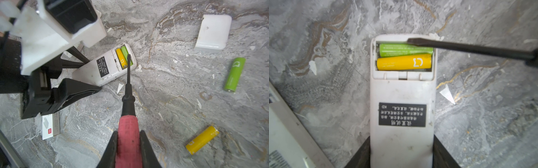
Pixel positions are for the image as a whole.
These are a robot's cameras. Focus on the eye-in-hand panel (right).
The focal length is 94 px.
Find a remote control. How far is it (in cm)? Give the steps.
Position in the image: (402, 90)
Edges: (370, 100), (435, 100)
Size in the image = 435 - 370 = 65 px
True size ≈ 5.2 cm
Distance = focal length · true size / size in the image = 94 · 5.2 / 65 = 7.5 cm
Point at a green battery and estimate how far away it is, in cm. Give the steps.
Position in the image: (405, 49)
Edges: (379, 50), (432, 47)
Size in the image = √((432 - 379)² + (50 - 47)²) = 53 px
True size ≈ 4.2 cm
Distance = focal length · true size / size in the image = 94 · 4.2 / 53 = 7.4 cm
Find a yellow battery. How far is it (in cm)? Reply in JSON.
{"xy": [404, 62], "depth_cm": 7.2}
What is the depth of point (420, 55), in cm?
7.1
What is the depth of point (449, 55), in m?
0.086
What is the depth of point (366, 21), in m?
0.085
